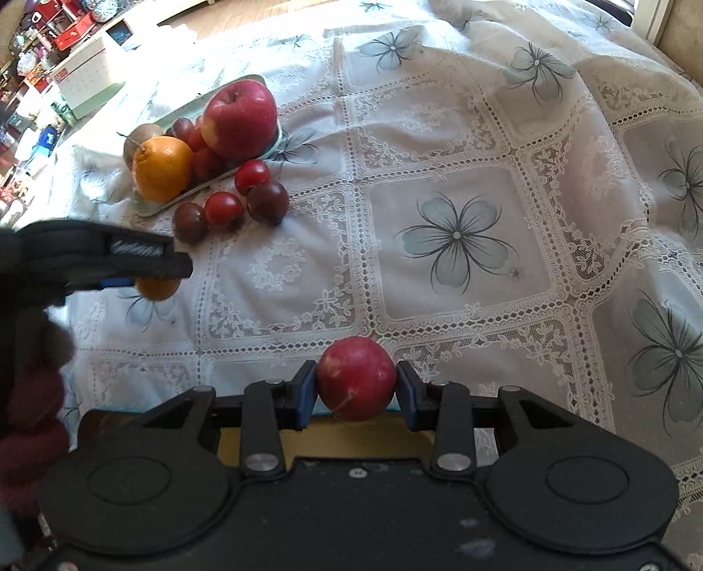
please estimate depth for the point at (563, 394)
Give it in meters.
about 0.161 m
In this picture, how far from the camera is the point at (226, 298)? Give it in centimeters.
about 24.0 cm
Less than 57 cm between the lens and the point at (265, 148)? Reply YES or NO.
YES
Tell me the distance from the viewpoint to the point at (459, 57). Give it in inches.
about 9.6 in
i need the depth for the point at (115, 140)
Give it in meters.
about 0.396 m
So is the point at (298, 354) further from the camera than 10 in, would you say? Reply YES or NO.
NO
